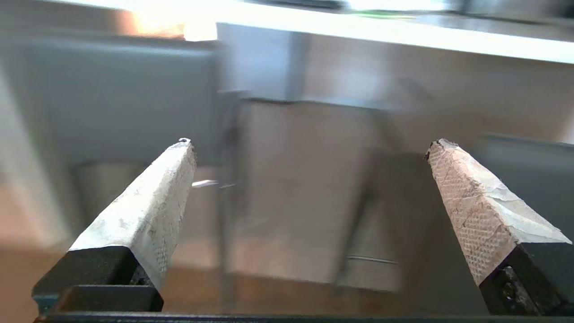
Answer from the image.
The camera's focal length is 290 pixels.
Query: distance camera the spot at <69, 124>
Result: 54 cm.
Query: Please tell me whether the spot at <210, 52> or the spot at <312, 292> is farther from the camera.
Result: The spot at <312, 292>.
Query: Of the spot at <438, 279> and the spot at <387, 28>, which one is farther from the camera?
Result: The spot at <387, 28>.
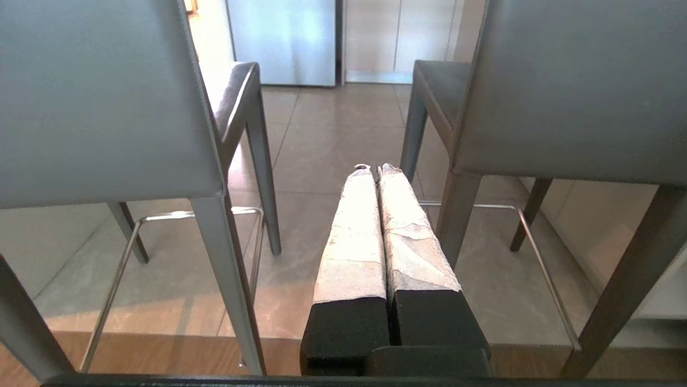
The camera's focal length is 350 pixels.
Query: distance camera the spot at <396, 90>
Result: 216 cm.
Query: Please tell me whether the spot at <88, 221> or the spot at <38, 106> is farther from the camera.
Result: The spot at <88, 221>.
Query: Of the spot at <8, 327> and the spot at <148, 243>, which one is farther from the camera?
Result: The spot at <148, 243>.
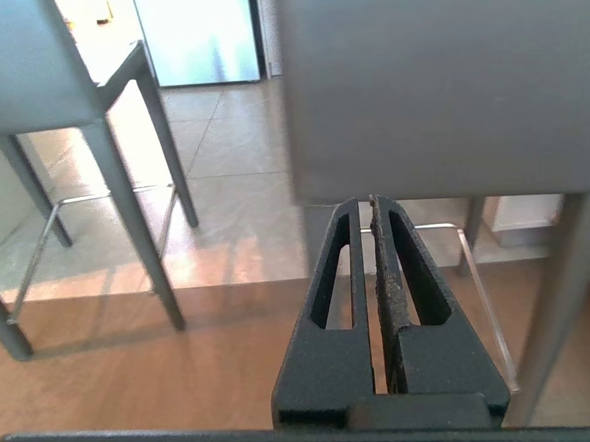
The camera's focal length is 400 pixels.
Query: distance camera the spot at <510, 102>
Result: 35 cm.
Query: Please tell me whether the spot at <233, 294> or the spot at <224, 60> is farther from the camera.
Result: The spot at <224, 60>.
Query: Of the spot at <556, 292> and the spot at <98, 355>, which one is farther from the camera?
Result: The spot at <98, 355>.
